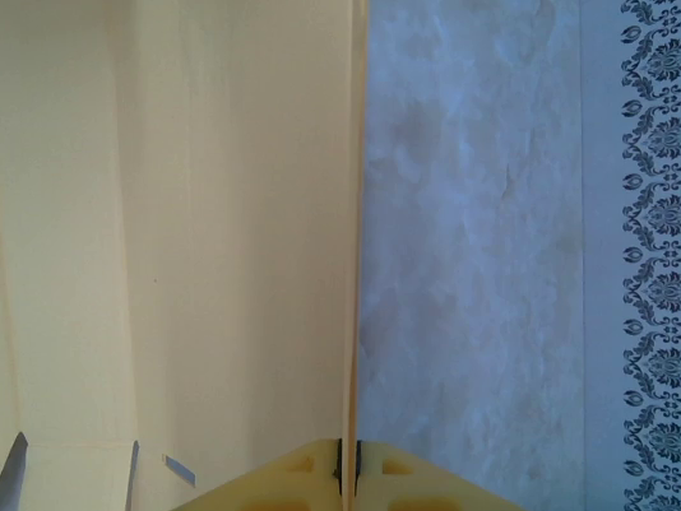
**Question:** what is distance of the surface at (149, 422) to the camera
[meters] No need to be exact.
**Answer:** 0.18 m

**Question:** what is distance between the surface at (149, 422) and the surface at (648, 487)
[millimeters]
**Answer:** 409 mm

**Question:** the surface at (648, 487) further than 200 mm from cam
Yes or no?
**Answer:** yes

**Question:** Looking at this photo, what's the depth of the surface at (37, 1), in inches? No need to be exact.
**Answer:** 7 in

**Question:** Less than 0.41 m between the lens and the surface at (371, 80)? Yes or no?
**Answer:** yes

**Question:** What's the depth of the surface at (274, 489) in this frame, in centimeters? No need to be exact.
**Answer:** 7 cm

